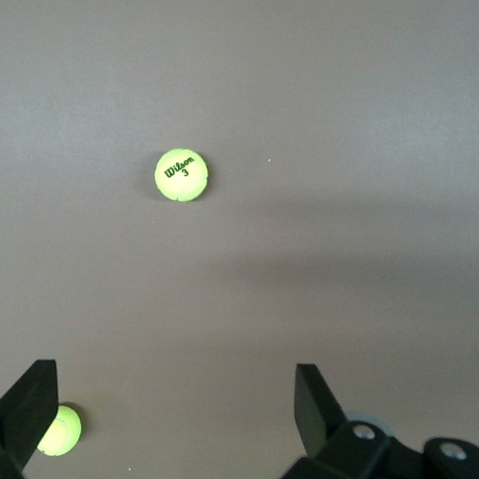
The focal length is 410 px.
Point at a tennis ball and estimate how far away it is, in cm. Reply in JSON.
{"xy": [181, 172], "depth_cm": 50.6}
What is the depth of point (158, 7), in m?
0.530
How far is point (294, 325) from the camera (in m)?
0.603
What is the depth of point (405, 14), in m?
0.531
